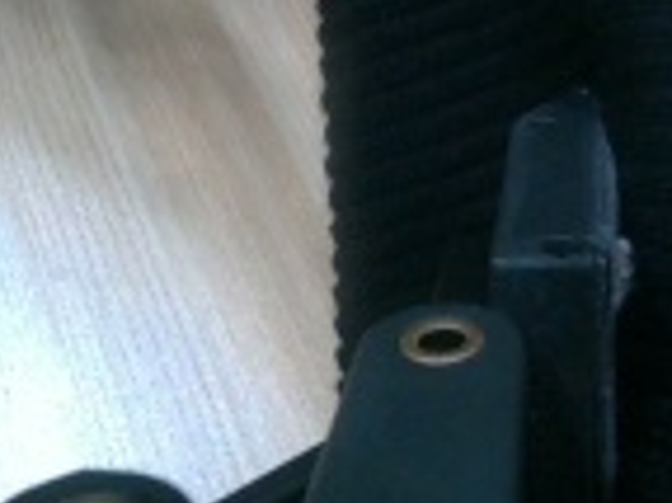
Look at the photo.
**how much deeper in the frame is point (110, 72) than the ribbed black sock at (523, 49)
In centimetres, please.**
14

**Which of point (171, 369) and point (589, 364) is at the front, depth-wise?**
point (589, 364)

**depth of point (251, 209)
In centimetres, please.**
21

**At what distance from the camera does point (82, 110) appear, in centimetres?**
23

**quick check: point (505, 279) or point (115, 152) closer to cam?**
point (505, 279)

